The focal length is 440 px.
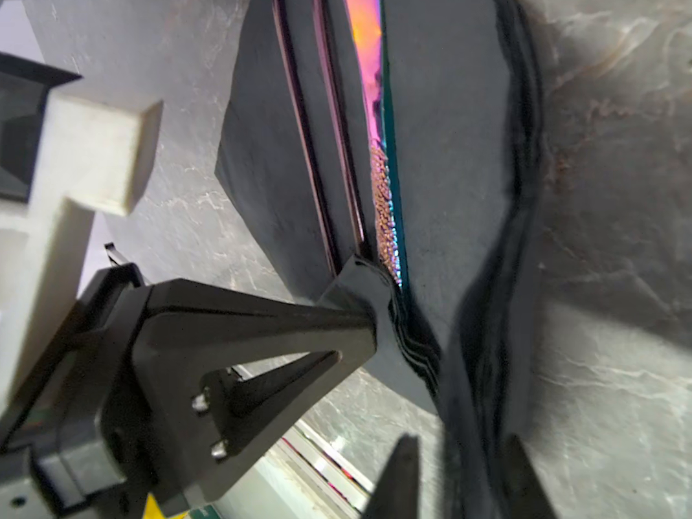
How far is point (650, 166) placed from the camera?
0.080 m

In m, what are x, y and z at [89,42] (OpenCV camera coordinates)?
(-0.206, -0.172, 0.413)

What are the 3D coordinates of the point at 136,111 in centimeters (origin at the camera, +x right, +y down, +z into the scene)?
(-5.4, -3.9, 13.4)

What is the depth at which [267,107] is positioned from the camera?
20.2cm

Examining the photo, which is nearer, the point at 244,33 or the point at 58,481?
the point at 58,481

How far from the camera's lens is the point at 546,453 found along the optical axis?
142mm

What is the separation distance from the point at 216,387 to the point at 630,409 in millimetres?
143

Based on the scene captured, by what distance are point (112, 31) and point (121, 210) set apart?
0.902 feet

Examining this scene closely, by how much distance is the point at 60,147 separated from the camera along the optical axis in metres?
0.133

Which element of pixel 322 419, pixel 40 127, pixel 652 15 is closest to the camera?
pixel 652 15

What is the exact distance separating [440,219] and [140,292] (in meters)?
0.118

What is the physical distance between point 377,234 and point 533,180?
0.248ft

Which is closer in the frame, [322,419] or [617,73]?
[617,73]

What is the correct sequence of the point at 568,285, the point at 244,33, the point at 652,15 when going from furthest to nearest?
the point at 244,33 > the point at 568,285 > the point at 652,15

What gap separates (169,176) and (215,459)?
0.245 m

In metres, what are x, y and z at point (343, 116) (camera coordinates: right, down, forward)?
(0.000, -0.049, 0.160)

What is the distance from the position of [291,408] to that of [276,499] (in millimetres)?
321

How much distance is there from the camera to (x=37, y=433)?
13.7cm

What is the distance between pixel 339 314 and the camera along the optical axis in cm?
18.7

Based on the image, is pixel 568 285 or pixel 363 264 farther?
pixel 363 264

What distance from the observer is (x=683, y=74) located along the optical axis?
6.9cm

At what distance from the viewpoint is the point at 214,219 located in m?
0.323

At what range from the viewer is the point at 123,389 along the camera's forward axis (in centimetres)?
15.2
